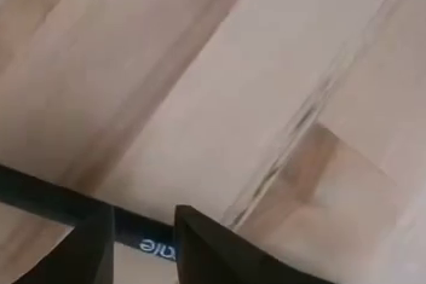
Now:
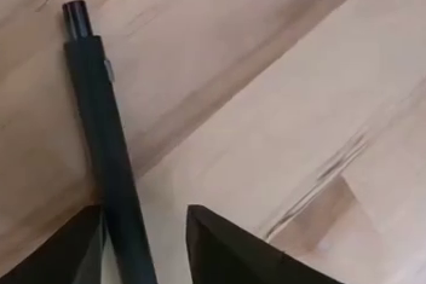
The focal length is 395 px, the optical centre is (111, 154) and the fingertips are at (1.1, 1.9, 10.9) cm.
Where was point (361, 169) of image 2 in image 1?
[337, 111]
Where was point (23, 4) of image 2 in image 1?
out of view
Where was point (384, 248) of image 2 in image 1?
[388, 184]
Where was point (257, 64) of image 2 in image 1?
[198, 38]
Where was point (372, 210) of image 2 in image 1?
[362, 148]
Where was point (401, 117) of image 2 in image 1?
[367, 48]
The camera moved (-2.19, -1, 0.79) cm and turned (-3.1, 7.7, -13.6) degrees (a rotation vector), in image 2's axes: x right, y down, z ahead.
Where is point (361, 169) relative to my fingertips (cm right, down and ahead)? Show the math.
Match in image 1: (337, 111)
Lens distortion: small
With the camera's turn undone = (337, 111) rotated by (3.1, -7.7, 13.6) degrees = (278, 138)
Parallax in x = 278 - 361 = -83 px
Pixels from centre = 278 - 111 = 167 px
Depth = (focal length × move right - pixels from centre × move ahead) / parallax = (395 × (-2.19) - 167 × 0.79) / (-83) = (-865.05 - 131.93) / (-83) = -996.98 / (-83) = 12.0 cm
Right of the camera = (x - centre x) × depth / focal length = (361 - 111) × 12.0 / 395 = 7.6 cm
Down from the camera = (y - centre y) × depth / focal length = (169 - 154) × 12.0 / 395 = 0.5 cm
Offset = (right, down, depth) - fingertips = (7.6, 0.5, 12.0) - (1.1, 1.9, 10.9) = (6.5, -1.4, 1.1) cm
Would closing now pinch that exact spot? no
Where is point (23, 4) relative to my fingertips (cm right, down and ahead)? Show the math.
Match in image 1: out of view, so can't triangulate
Estimated depth ≈ 9.1 cm
Right of the camera = (x - centre x) × depth / focal length = (23 - 111) × 9.1 / 395 = -2.0 cm
Down from the camera = (y - centre y) × depth / focal length = (4 - 154) × 9.1 / 395 = -3.5 cm
Offset = (right, down, depth) - fingertips = (-2.0, -3.5, 9.1) - (1.1, 1.9, 10.9) = (-3.1, -5.4, -1.8) cm
Would closing now pinch that exact spot? no
